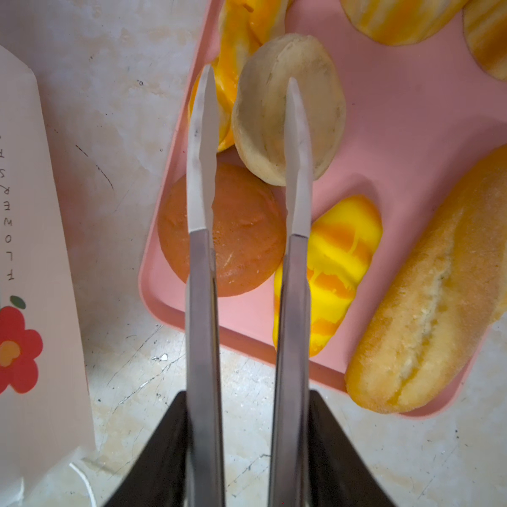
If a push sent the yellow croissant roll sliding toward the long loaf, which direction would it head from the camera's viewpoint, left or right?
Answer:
Right
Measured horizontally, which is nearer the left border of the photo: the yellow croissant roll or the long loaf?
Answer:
The yellow croissant roll
